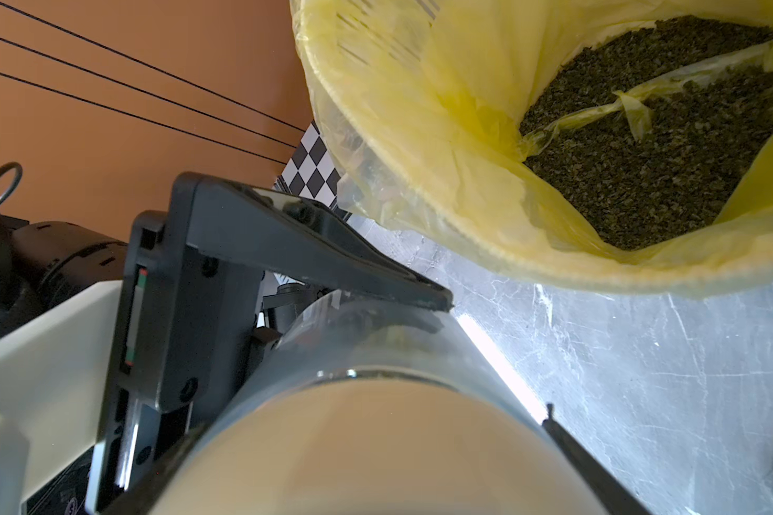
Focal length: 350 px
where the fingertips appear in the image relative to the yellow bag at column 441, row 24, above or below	Below.
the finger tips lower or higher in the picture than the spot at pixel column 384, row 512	Higher.
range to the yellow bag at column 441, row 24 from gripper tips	10.1 in.
